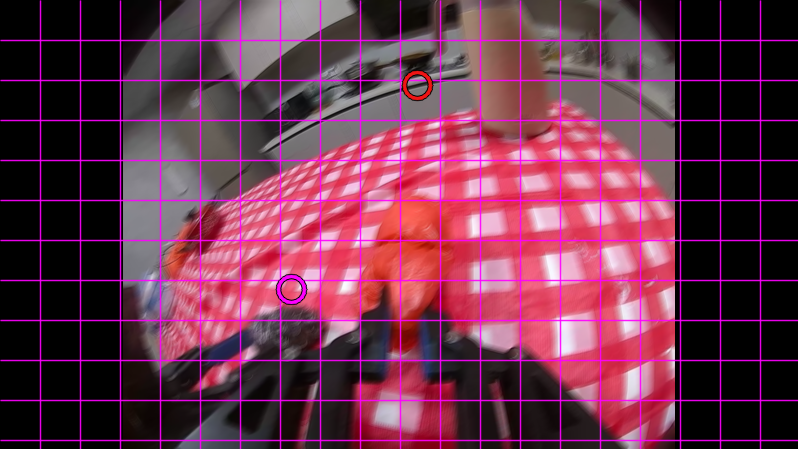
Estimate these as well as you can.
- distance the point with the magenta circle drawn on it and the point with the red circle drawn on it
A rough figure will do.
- 1454 millimetres
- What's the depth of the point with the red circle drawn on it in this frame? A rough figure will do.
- 1241 millimetres
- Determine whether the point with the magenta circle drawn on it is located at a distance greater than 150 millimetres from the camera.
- yes
